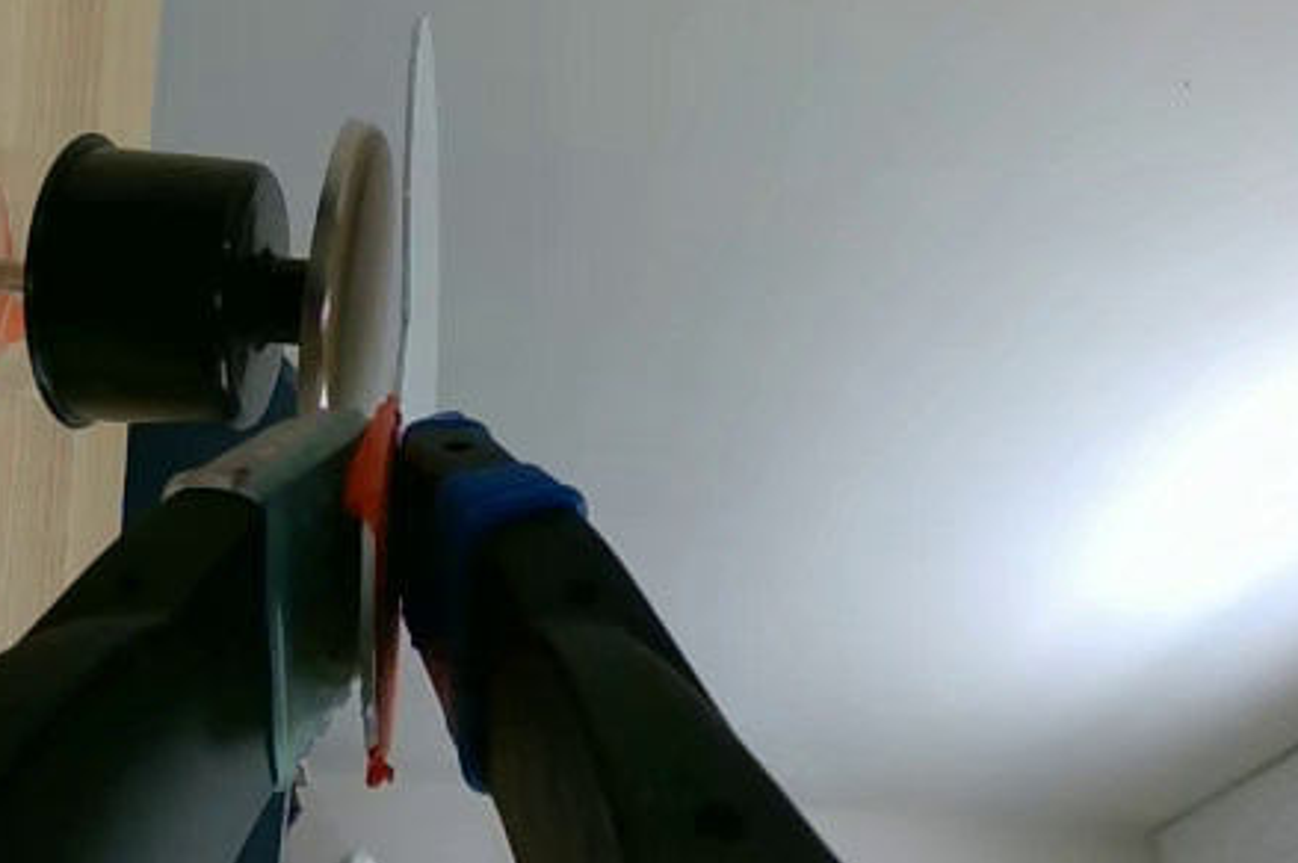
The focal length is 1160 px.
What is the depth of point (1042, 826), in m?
2.74
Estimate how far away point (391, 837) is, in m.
2.68
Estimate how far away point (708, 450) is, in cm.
164.5
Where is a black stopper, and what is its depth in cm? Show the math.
Location: (164, 291)
Edges: (24, 275), (301, 296)
Apparent span = √((301 - 24)² + (296 - 275)²) = 278 px
Physical span ≈ 3.3 cm
Distance from the camera = focal length × physical span / apparent span = 1160 × 3.3 / 278 = 13.8 cm
